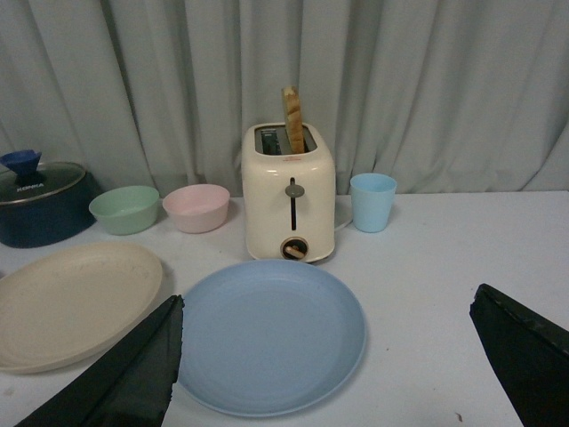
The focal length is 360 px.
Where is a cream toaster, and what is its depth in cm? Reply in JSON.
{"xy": [289, 187], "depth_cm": 44.7}
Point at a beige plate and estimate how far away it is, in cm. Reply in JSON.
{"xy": [72, 302], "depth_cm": 46.5}
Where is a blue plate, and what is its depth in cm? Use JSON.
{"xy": [273, 338], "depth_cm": 40.8}
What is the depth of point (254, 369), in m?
0.372
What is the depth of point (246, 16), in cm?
51.9
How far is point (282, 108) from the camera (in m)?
0.608
